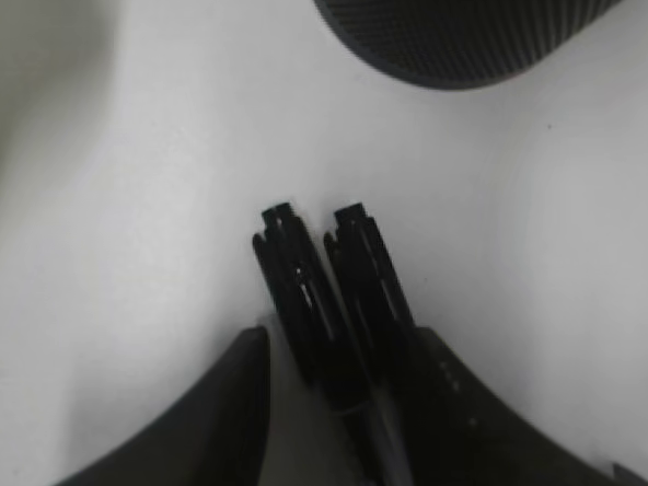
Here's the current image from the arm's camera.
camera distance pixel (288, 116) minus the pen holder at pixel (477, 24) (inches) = 1.3
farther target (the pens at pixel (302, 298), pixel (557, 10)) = pens at pixel (302, 298)
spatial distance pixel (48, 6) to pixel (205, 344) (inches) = 3.5
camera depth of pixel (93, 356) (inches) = 5.0
